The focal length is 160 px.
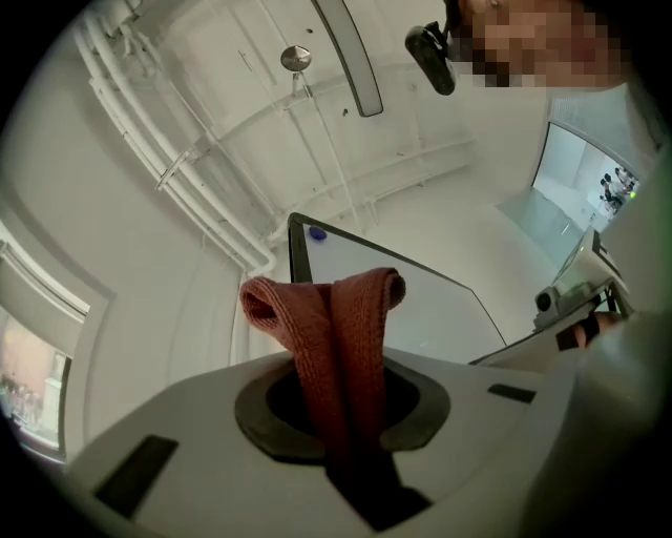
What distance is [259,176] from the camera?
1.698 meters

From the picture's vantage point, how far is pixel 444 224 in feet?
5.331

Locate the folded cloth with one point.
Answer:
(336, 326)

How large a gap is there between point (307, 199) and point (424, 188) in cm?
175.0

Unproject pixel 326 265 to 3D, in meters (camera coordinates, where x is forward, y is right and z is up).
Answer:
(0.203, -0.014, 0.003)

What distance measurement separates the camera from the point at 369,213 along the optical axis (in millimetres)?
2087

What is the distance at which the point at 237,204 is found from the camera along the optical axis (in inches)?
69.16

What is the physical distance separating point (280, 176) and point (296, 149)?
0.377 metres

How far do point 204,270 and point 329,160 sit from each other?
1845mm

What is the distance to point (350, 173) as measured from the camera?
1.915 m

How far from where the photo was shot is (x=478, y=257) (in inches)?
49.73

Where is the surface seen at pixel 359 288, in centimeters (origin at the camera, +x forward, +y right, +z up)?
(8.4, 1.2, -1.1)

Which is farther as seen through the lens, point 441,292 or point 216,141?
point 216,141

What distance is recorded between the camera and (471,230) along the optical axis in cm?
143.5

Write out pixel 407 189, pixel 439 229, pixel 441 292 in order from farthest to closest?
1. pixel 407 189
2. pixel 439 229
3. pixel 441 292

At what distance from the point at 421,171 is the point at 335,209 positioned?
4.296ft

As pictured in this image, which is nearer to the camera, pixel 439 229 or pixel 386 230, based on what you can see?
pixel 439 229

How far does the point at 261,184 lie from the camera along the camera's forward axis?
1780 millimetres
